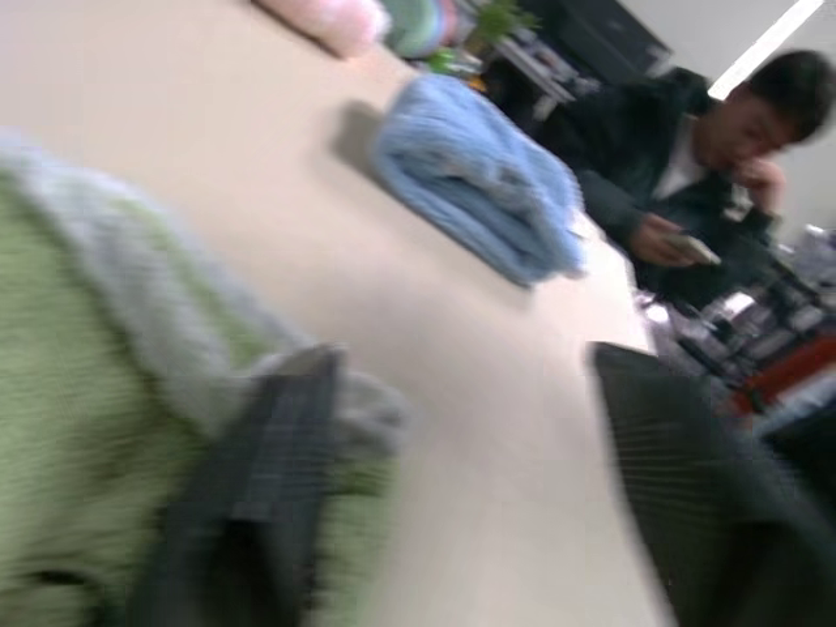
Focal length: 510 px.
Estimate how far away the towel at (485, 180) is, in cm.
32.1
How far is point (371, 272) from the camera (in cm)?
23.1
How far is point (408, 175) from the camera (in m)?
0.306
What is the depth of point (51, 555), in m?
0.088
